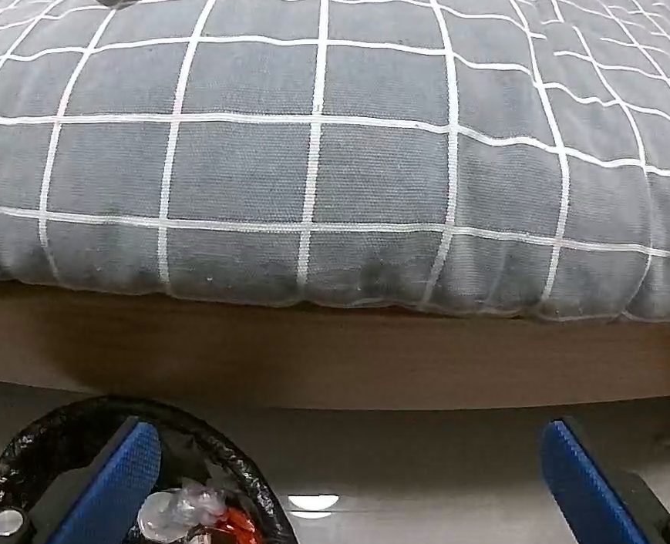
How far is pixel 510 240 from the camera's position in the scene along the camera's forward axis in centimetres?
16.6

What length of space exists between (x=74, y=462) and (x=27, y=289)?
0.796 feet

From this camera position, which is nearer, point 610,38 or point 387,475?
point 610,38

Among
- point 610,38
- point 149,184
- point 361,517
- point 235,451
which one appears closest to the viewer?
point 149,184

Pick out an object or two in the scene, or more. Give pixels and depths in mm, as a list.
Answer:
- bed [328, 99]: 158 mm

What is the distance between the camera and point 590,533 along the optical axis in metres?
0.07

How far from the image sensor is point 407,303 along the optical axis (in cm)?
18.6

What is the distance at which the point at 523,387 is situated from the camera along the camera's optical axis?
1.066 ft

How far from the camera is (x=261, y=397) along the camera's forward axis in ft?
1.13

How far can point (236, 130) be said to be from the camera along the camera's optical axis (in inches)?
6.08

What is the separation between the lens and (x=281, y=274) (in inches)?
6.48

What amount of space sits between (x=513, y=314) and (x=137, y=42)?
192mm

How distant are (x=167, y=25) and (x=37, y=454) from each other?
359 mm

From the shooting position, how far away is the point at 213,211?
156 mm

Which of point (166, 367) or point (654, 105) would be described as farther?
point (166, 367)

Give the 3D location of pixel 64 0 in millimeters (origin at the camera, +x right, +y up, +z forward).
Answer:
(-148, 149, 197)

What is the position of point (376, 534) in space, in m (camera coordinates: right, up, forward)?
(0.050, -0.329, 0.532)

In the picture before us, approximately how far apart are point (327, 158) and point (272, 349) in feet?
0.44
